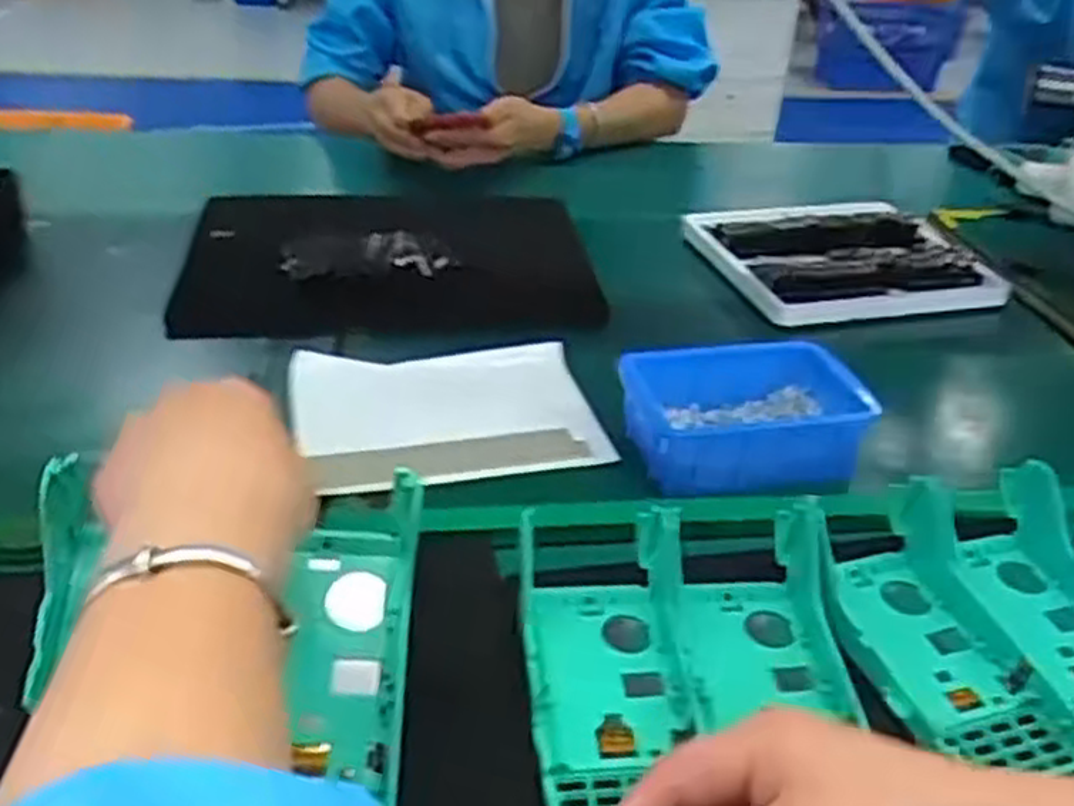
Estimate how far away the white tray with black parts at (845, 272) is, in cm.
91.2
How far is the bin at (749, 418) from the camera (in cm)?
63.9
